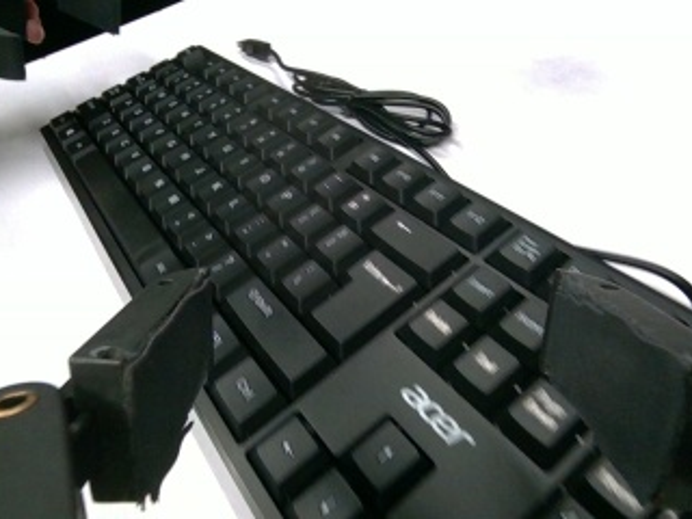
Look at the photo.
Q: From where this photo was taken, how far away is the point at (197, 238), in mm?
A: 194 mm.
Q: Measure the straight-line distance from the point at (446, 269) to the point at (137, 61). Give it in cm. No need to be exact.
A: 36 cm.
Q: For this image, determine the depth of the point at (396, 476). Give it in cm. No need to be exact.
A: 12 cm.
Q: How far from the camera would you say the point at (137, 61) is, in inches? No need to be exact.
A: 15 in.
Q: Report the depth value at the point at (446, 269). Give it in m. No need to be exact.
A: 0.16 m.
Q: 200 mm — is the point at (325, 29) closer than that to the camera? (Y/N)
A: N.
